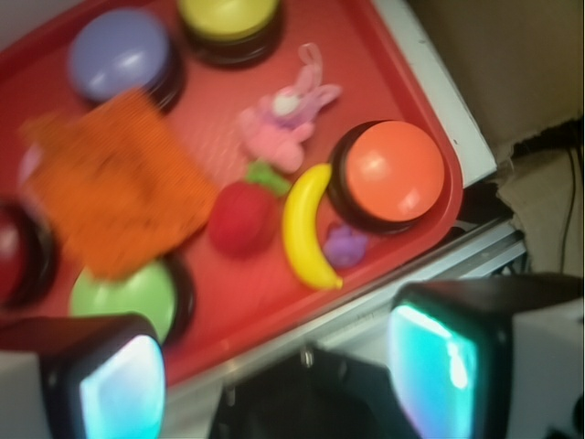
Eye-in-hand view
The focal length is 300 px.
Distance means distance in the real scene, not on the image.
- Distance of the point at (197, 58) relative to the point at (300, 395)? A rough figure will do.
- The point at (300, 395) and the point at (197, 58) sit about 27 cm from each other.
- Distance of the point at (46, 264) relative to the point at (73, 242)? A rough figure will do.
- The point at (73, 242) and the point at (46, 264) sit about 6 cm from each other.
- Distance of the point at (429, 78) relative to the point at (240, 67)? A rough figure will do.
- The point at (240, 67) and the point at (429, 78) sit about 16 cm from each other.
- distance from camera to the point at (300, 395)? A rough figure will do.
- The image puts the point at (300, 395) at a depth of 20 cm.
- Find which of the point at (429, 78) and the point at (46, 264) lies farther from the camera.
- From the camera's viewpoint, the farther of the point at (429, 78) and the point at (46, 264) is the point at (429, 78).
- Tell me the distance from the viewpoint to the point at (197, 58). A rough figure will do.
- The point at (197, 58) sits 24 cm from the camera.
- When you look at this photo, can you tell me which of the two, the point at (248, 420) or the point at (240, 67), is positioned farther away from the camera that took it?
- From the camera's viewpoint, the farther of the point at (248, 420) and the point at (240, 67) is the point at (240, 67).
